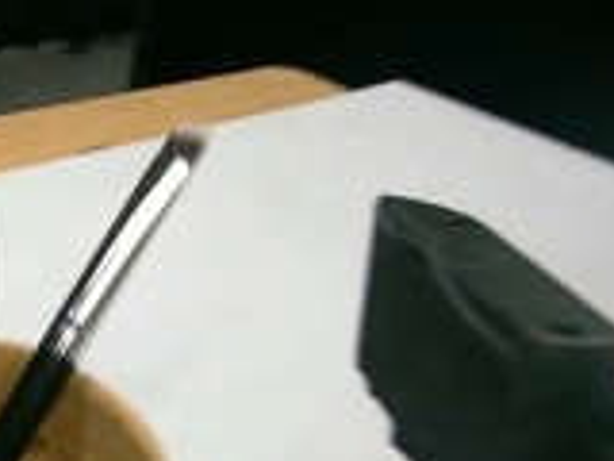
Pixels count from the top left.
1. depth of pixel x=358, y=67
Its depth is about 118.0 centimetres.
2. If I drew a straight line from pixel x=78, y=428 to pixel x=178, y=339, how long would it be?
My estimate is 15.1 centimetres.
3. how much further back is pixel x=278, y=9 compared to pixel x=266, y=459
Approximately 104.0 centimetres.
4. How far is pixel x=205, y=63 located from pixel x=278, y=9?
That's roughly 17.9 centimetres.
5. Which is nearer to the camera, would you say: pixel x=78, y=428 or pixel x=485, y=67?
Pixel x=78, y=428, by the look of it.
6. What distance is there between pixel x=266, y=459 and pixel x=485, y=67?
About 84.7 centimetres.
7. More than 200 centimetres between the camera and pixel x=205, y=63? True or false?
false
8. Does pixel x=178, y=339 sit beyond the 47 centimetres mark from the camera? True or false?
false
